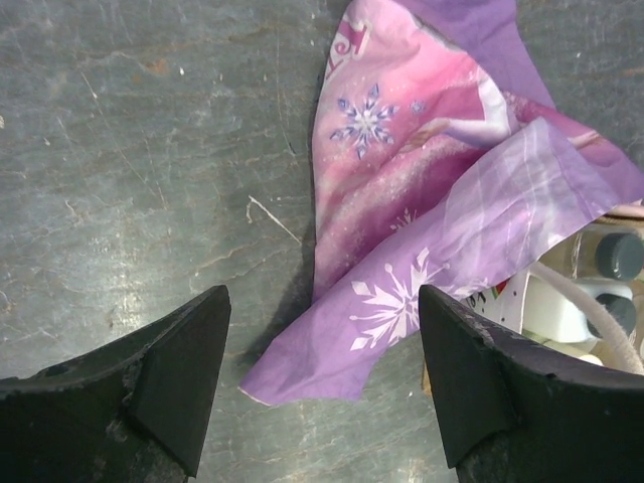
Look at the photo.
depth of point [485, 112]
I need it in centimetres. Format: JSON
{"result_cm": 35.0}
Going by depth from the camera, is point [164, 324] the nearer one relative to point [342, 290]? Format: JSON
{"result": true}
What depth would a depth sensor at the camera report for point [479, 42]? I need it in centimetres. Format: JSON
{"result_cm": 41.3}
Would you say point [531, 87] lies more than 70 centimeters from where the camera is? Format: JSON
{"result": false}
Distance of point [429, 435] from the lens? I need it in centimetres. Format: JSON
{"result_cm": 46.2}
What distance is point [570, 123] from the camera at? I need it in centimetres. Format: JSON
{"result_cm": 44.7}
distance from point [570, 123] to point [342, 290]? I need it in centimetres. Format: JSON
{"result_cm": 33.8}
